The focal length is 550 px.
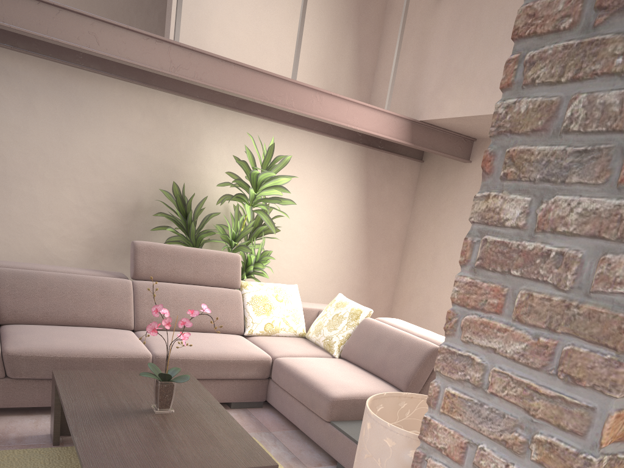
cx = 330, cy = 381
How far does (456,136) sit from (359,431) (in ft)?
10.8

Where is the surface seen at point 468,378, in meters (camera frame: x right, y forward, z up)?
(0.27, 1.08, 0.01)

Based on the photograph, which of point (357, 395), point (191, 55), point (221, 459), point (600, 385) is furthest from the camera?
point (191, 55)

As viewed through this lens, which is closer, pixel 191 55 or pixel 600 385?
pixel 600 385

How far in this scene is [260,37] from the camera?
182 inches

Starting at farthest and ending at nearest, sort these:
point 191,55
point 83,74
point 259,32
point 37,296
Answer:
point 259,32
point 83,74
point 191,55
point 37,296

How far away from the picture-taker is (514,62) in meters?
0.99

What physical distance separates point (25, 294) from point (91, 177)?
1.39 metres

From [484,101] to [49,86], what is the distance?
3.15 meters

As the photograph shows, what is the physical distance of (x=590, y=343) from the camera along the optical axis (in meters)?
0.87

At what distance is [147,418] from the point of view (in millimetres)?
2393

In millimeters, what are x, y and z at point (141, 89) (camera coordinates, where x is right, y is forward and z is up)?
(-1451, 4225, 2236)

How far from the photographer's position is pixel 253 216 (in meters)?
4.82

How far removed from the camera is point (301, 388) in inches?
131

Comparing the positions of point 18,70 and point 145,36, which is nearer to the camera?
point 145,36

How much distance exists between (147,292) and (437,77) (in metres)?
2.93

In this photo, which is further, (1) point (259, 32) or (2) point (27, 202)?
(1) point (259, 32)

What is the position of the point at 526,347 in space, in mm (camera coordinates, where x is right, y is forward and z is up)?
(341, 965, 60)

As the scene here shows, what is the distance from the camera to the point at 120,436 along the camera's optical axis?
85.9 inches

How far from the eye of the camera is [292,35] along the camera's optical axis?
4.75 m

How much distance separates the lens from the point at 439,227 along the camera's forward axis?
17.9ft

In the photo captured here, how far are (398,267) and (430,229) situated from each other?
0.57 m

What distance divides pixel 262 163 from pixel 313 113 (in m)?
0.55
